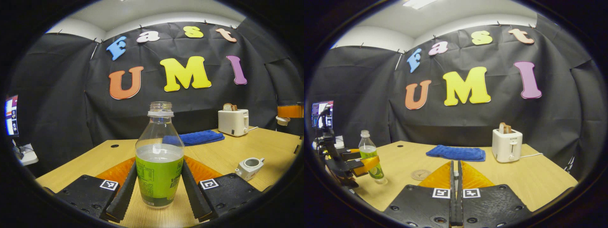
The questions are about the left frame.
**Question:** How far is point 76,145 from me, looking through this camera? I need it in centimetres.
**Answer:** 55.8 cm.

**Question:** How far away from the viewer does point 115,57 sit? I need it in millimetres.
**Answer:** 734 mm.

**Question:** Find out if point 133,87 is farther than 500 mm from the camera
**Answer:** Yes.

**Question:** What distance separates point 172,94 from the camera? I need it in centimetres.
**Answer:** 62.5 cm.

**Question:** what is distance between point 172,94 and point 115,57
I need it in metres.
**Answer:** 0.653 m.

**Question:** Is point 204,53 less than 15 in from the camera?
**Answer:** No.

